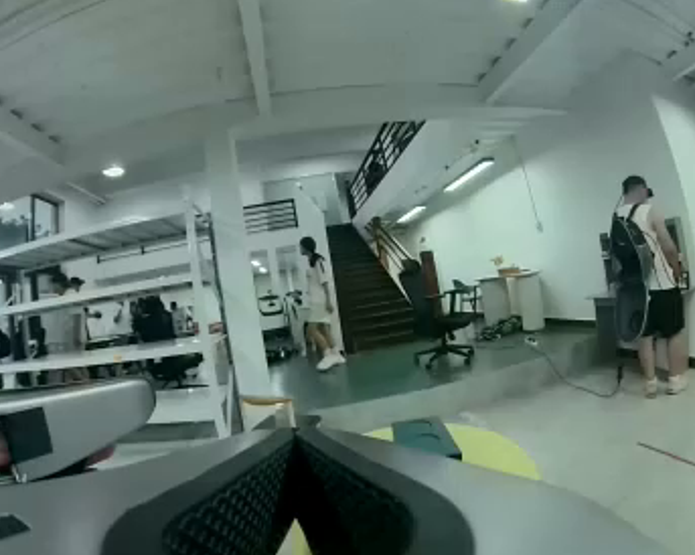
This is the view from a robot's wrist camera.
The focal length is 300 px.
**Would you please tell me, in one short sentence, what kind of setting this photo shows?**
It shows a large indoor workspace with white walls, shelving and a staircase.

**How far is the spot at pixel (x=503, y=452) from where the picture was taken in metres?**
About 0.71 m from the camera.

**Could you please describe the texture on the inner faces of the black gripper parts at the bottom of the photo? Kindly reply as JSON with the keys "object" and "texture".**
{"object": "black gripper parts", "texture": "a grid of small raised or dimpled marks"}

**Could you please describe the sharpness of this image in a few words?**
Rather soft and low-resolution

